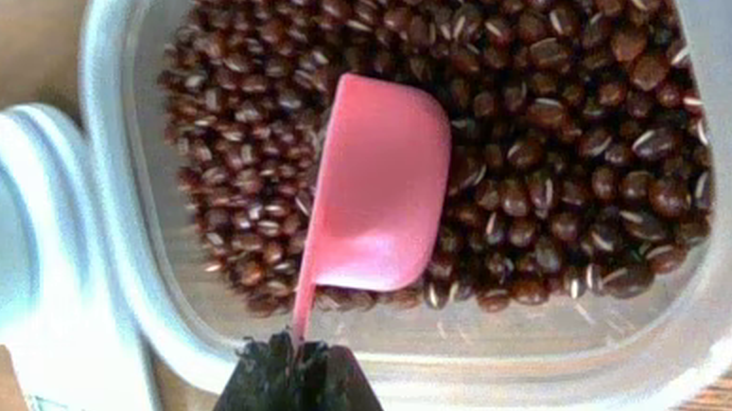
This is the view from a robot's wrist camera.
| L/R of the pink scoop w.r.t. gripper | Right. |
| measured depth of the pink scoop | 11.3 cm. |
